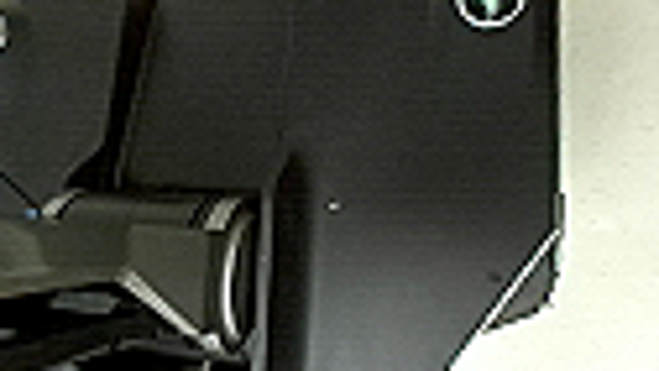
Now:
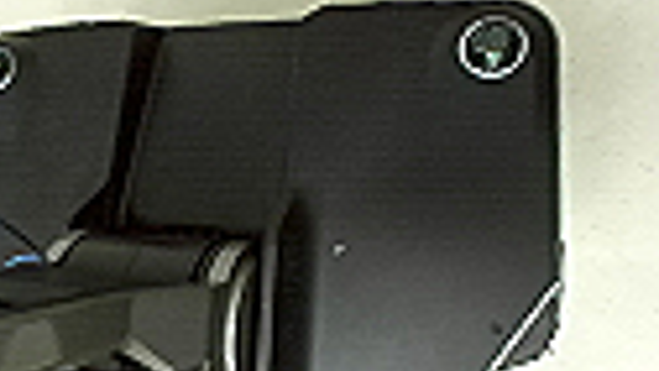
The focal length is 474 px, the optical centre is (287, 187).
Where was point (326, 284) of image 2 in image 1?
[324, 239]
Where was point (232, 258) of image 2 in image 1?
[227, 212]
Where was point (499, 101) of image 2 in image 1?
[498, 50]
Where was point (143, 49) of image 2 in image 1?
[138, 13]
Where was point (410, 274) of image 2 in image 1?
[408, 227]
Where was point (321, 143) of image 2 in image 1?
[317, 98]
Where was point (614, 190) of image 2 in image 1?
[614, 153]
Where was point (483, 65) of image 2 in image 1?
[482, 13]
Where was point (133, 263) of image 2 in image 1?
[128, 217]
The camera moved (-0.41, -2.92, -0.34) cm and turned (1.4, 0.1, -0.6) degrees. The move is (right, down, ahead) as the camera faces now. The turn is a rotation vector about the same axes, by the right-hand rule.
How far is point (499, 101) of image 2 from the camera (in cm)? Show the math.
Same point in image 1: (498, 50)
Lens distortion: small
With the camera's turn undone = (498, 50) rotated by (-1.4, -0.1, 0.6) degrees = (497, 65)
Parallax in y = 65 - 101 = -36 px
Pixels from centre = 65 - 187 = -122 px
Depth = (focal length * move down - pixels from centre * move ahead) / parallax = (474 * (-2.92) - (-122) * (-0.34)) / (-36) = (-1384.08 - 41.48) / (-36) = -1425.56 / (-36) = 39.6 cm
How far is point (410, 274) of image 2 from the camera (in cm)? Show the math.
Same point in image 1: (408, 227)
Lens distortion: small
With the camera's turn undone = (408, 227) rotated by (-1.4, -0.1, 0.6) degrees = (407, 240)
Parallax in y = 240 - 274 = -34 px
Pixels from centre = 240 - 187 = 53 px
Depth = (focal length * move down - pixels from centre * move ahead) / parallax = (474 * (-2.92) - 53 * (-0.34)) / (-34) = (-1384.08 - (-18.02)) / (-34) = -1366.06 / (-34) = 40.2 cm
